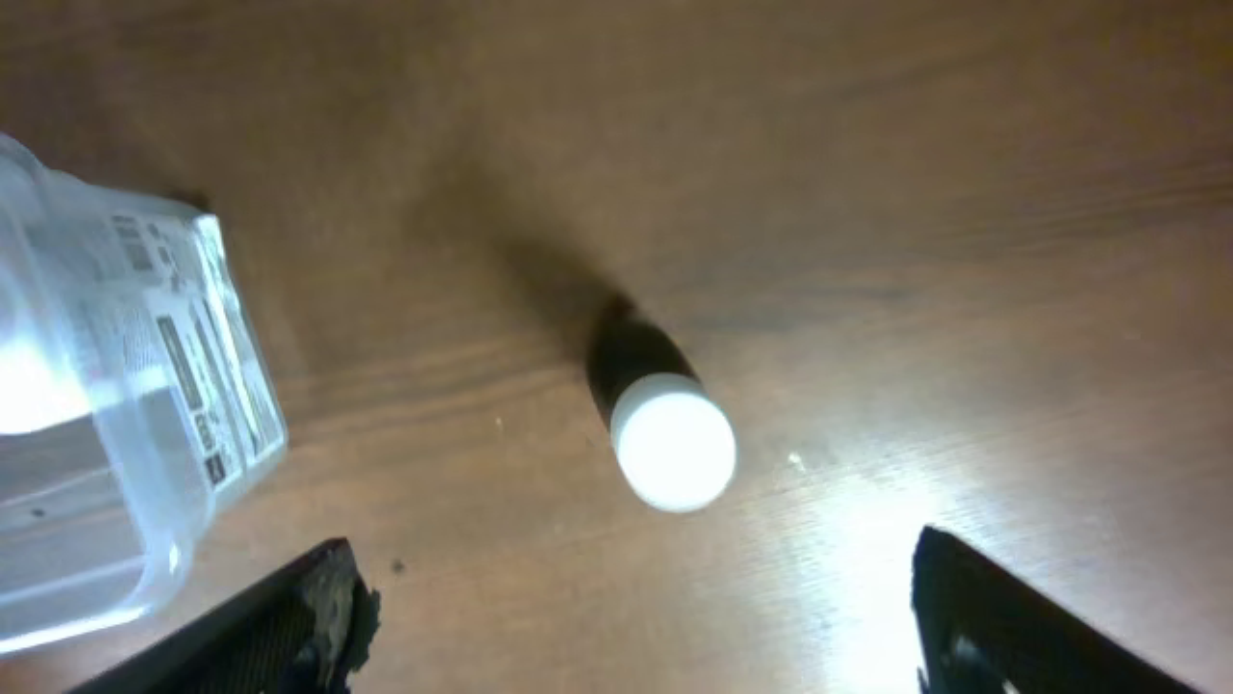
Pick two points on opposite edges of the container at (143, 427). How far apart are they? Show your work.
True size ≈ 13.5 cm
Edge pixels: (143, 195), (143, 613)
Apparent size = 613 − 195 = 418 px
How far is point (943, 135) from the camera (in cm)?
27.8
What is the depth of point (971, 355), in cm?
29.3
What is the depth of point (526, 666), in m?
0.296
